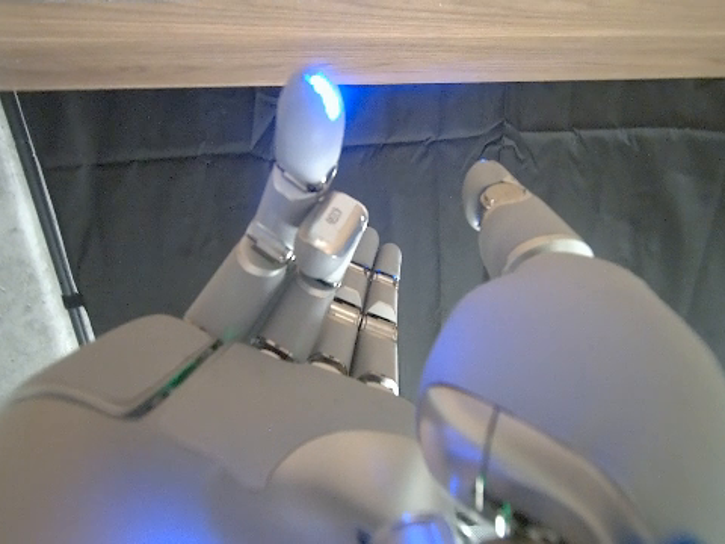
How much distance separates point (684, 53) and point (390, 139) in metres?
0.383

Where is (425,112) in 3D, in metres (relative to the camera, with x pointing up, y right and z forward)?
(0.236, 0.100, 0.553)

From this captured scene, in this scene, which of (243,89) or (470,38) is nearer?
(470,38)

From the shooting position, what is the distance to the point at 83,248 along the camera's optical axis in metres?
0.577

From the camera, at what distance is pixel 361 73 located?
0.465 m

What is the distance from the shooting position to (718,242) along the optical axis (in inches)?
24.94

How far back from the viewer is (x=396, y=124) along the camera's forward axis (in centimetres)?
55.4

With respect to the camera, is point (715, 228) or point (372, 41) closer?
point (372, 41)

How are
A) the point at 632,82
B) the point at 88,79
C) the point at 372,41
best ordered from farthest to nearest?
1. the point at 632,82
2. the point at 88,79
3. the point at 372,41

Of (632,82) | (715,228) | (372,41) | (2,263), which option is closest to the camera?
(372,41)

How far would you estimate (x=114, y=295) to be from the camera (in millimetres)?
601

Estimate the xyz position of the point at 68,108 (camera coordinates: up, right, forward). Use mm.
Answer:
(238, -463, 517)

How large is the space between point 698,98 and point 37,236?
3.673 feet

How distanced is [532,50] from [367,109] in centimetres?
23.4

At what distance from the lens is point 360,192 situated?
1.898ft

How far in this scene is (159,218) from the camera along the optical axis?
57.2 centimetres

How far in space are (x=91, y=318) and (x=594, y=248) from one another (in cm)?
93.9

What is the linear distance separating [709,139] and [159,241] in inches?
37.40

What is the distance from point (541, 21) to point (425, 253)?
0.336 meters

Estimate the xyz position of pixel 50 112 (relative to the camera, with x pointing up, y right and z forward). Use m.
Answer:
(0.232, -0.493, 0.517)

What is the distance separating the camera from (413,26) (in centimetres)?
34.0

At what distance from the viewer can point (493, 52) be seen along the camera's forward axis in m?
0.414

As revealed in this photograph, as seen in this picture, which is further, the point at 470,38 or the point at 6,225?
the point at 6,225
